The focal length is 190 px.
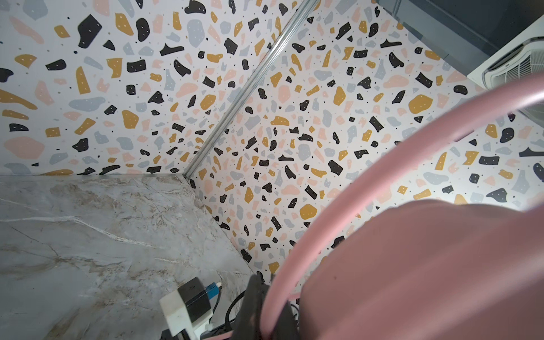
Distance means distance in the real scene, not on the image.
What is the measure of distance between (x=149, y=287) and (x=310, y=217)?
1.772 feet

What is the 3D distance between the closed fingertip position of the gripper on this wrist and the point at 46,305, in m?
0.468

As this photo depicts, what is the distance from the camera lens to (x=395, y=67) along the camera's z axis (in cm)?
64.1

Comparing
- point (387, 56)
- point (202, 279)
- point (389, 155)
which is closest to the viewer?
point (389, 155)

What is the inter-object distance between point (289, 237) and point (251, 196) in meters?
0.223

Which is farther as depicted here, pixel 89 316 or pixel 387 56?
pixel 387 56

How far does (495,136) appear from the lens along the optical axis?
1.836 feet

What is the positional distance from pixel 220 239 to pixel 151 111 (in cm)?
47.0

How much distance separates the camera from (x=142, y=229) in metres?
0.544

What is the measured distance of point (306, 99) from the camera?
0.727 m

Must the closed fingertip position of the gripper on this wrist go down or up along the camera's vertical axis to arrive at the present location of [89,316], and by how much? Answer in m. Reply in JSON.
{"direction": "down", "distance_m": 0.187}

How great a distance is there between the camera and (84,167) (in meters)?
0.541

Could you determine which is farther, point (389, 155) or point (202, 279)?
point (202, 279)

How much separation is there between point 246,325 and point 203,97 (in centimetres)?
70.8

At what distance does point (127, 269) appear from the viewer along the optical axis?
0.446 meters

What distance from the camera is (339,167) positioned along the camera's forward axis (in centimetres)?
70.3

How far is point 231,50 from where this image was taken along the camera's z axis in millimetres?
607

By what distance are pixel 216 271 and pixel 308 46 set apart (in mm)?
811

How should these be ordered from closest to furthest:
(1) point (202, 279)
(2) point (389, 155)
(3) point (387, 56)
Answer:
1. (2) point (389, 155)
2. (1) point (202, 279)
3. (3) point (387, 56)

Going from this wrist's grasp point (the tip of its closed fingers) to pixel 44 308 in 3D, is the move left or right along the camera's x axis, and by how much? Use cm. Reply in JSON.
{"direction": "left", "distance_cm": 37.9}

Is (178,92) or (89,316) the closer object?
(89,316)

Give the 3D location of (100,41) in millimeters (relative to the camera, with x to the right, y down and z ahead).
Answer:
(-336, -259, 383)

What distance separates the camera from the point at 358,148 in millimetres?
682

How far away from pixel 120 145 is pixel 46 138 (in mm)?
153

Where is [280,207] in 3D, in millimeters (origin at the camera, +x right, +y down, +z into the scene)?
(51, 108, 774)

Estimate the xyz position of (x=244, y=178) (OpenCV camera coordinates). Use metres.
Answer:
(-0.105, -0.002, 0.821)

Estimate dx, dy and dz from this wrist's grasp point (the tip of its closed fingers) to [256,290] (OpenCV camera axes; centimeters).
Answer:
(-0.4, -0.7, -1.4)
